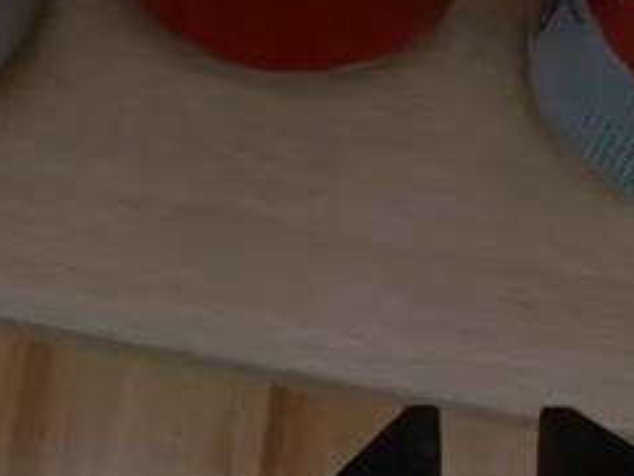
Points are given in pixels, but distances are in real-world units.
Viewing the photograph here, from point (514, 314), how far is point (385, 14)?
53 millimetres

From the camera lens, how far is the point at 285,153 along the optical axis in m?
0.147

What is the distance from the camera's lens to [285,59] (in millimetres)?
135

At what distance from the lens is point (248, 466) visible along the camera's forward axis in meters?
0.269

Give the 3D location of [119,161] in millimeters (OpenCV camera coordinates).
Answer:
(-31, -12, 142)

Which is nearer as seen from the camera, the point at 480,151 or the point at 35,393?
the point at 480,151

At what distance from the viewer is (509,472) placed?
0.274m

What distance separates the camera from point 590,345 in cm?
14.1

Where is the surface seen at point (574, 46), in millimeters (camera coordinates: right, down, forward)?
(41, -30, 132)

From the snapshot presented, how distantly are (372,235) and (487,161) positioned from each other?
0.086 feet

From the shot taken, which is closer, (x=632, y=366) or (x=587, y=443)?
(x=587, y=443)

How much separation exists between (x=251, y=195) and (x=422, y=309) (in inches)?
1.33

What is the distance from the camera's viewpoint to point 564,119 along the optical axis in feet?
0.471

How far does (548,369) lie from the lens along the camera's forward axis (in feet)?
0.456

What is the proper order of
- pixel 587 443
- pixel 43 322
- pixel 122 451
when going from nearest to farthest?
pixel 587 443, pixel 43 322, pixel 122 451

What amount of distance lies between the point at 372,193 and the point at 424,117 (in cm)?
1.8

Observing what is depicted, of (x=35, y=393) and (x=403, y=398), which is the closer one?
(x=403, y=398)

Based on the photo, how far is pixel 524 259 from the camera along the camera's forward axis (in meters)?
0.146

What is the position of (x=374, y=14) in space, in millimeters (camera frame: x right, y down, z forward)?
(9, -33, 128)

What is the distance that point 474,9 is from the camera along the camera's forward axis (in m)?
0.163

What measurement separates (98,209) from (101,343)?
2.1 cm

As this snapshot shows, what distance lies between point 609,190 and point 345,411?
0.491ft

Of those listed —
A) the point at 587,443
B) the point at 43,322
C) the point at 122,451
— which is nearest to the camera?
the point at 587,443
